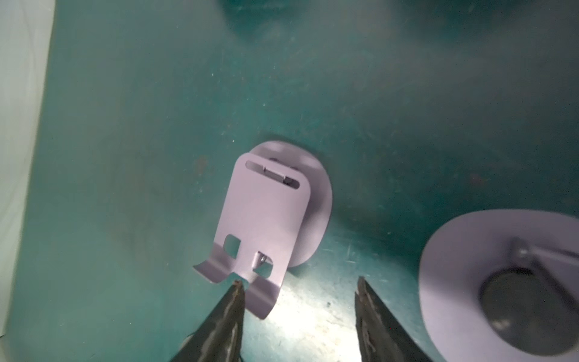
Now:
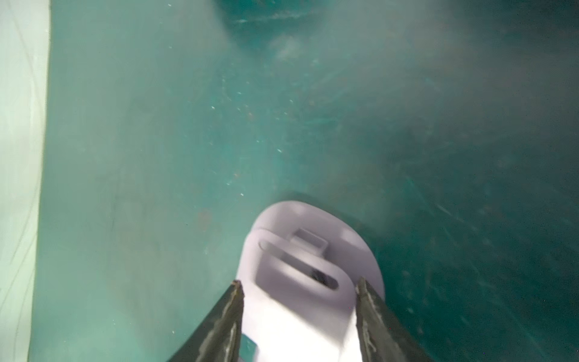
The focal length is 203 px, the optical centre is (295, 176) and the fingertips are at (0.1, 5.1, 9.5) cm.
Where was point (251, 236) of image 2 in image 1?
[240, 163]
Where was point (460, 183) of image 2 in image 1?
[381, 117]
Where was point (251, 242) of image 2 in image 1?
[240, 164]
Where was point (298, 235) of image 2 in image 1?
[274, 159]
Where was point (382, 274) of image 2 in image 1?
[332, 184]
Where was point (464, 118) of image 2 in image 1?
[385, 75]
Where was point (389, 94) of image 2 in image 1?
[341, 61]
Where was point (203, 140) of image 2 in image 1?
[201, 102]
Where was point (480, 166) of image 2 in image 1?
[392, 105]
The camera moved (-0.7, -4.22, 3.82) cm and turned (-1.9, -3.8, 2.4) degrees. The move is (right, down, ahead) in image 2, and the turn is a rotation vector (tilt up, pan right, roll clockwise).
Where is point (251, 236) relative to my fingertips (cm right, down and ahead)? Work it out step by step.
Same point in image 1: (240, 163)
Lens distortion: small
With the camera's turn undone = (240, 163) rotated by (1.9, 3.8, -2.4) degrees = (253, 158)
Shift in y = 158 - 236 = -78 px
Pixels from centre = 158 - 176 = -18 px
Depth = (focal length * move down - pixels from centre * move ahead) / shift = (203 * (-4.22) - (-18) * 3.82) / (-78) = (-856.66 - (-68.76)) / (-78) = -787.9 / (-78) = 10.1 cm
Right of the camera ~ -2.2 cm
Down from the camera ~ 2.8 cm
Offset = (right, down, depth) - fingertips = (-2.2, 2.8, 10.1) - (0.1, 5.1, 9.5) = (-2.3, -2.3, 0.6) cm
If I closed now, would that point be between the fingertips? no
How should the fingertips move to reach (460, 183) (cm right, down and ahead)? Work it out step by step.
Same point in image 1: (381, 117)
Lens distortion: small, but non-square pixels can throw off triangulation
Depth by eye ~ 8.0 cm
Right of the camera = (x - centre x) * depth / focal length = (460 - 295) * 8.0 / 203 = 6.5 cm
Down from the camera = (y - centre y) * depth / focal length = (183 - 176) * 8.0 / 203 = 0.3 cm
Offset = (right, down, depth) - fingertips = (6.5, 0.3, 8.0) - (0.1, 5.1, 9.5) = (6.4, -4.8, -1.5) cm
If I closed now, would that point be between the fingertips? no
